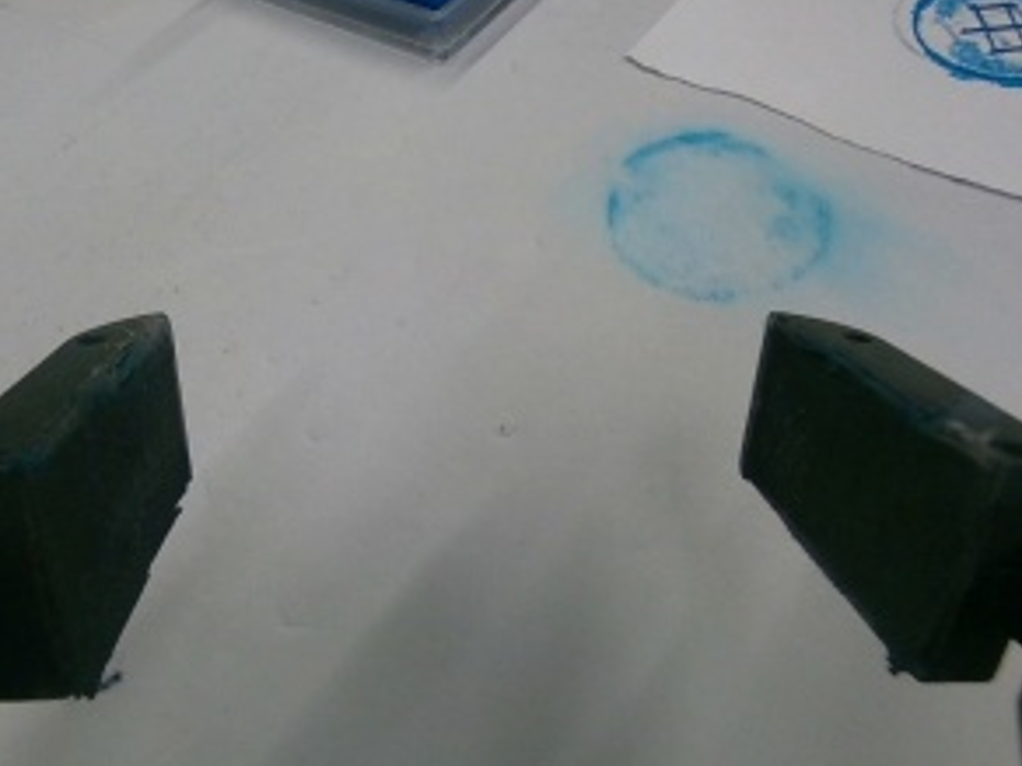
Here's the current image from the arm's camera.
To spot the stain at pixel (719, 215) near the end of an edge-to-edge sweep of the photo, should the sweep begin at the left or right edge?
left
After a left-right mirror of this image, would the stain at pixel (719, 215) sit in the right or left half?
left
